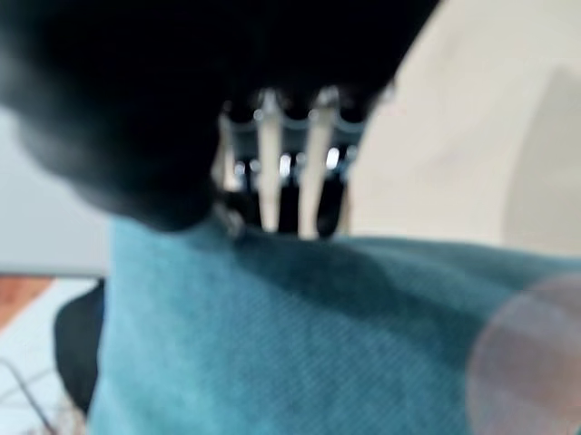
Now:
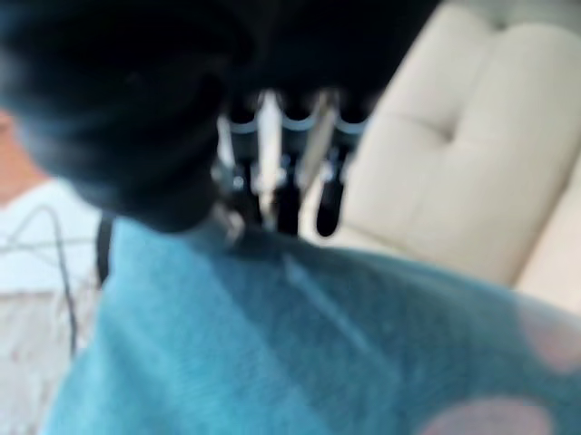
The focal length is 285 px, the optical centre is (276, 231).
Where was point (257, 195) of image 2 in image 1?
on the gripper
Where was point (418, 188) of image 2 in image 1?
[360, 173]
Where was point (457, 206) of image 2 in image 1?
[397, 180]
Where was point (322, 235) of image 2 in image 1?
on the gripper
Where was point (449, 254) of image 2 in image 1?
[403, 225]
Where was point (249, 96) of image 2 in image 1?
on the gripper
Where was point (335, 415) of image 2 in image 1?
out of view
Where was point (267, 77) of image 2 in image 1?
on the gripper
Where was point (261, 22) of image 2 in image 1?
on the gripper
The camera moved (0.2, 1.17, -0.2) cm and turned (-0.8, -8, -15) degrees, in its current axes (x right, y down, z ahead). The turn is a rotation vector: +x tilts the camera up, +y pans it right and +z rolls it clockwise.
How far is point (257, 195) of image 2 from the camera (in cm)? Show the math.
Match in image 1: it moves with the camera, so can't triangulate
Depth by eye ≈ 12.0 cm
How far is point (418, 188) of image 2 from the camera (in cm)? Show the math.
Match in image 1: (360, 173)
Lens distortion: small
Without the rotation = (360, 173) rotated by (0.8, 8, 15) degrees = (419, 196)
Shift in y = 196 - 188 = 8 px, too small to triangulate
Depth by eye ≈ 45.6 cm
